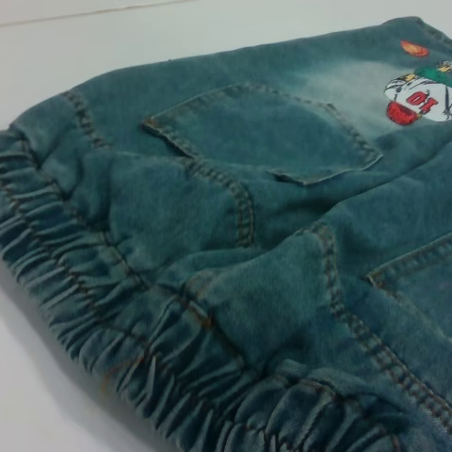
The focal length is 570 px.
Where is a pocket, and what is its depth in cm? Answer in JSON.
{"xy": [249, 124], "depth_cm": 37.8}
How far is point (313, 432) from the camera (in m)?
0.217
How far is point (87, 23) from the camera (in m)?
0.448
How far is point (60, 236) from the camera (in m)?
0.277
